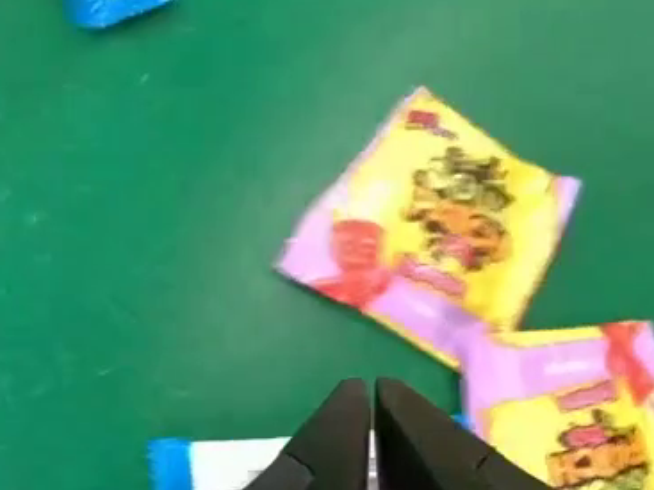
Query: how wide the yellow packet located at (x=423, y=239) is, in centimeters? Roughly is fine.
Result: Just about 8 cm.
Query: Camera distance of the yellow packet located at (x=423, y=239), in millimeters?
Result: Roughly 182 mm.
